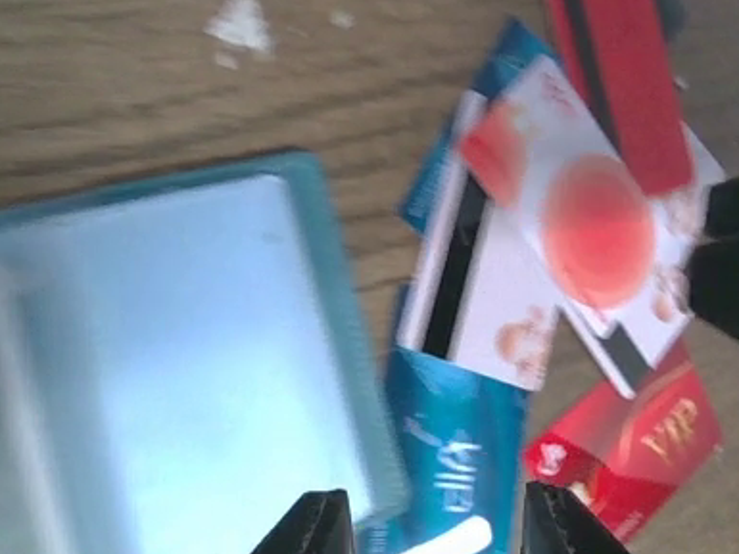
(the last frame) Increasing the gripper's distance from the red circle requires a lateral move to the left.
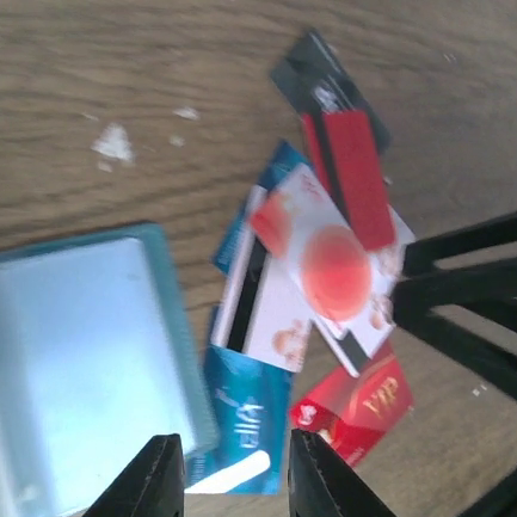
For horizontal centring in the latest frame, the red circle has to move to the left.
